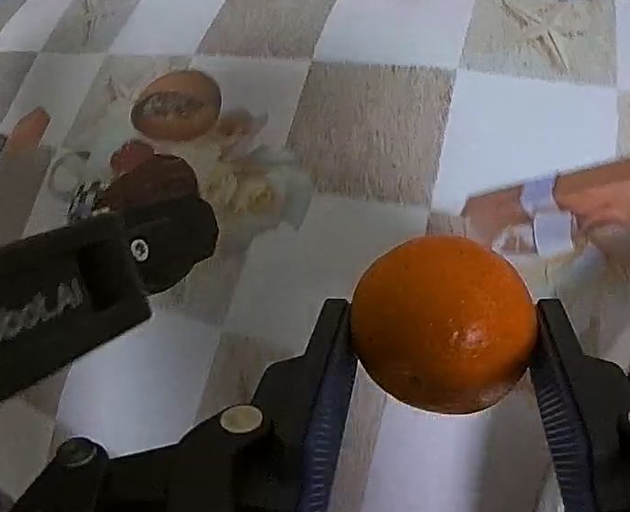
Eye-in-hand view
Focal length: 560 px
Input: Compute the depth difference, the surface at (141, 222) minus the surface at (423, 299). A rough figure will do.
Output: Estimated 31 mm.
Input: Which sits closer to the camera, the surface at (223, 481) or the surface at (369, 459), in this frame?
Output: It's the surface at (223, 481).
Input: For this image, is the camera closer to the surface at (398, 176) or not, when compared with the surface at (321, 434)? Answer yes or no.
Output: No.
Input: What's the distance from my viewpoint to the surface at (436, 44)? A rough figure will do.
Output: Roughly 226 mm.
Input: How far from the surface at (423, 299) is the surface at (321, 434)? A rough figure will do.
Output: About 32 mm.
Input: Estimate the real-world distance between the surface at (436, 44) and the surface at (398, 176). A rough figure will do.
Output: Around 66 mm.
